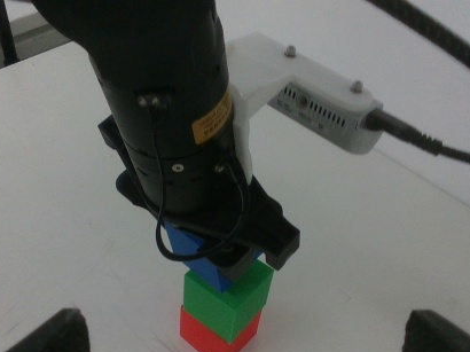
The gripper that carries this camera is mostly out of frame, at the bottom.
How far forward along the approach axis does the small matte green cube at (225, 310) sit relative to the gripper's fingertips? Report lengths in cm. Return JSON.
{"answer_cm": 22.6}
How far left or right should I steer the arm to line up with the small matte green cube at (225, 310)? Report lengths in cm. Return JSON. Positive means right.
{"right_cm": -0.3}
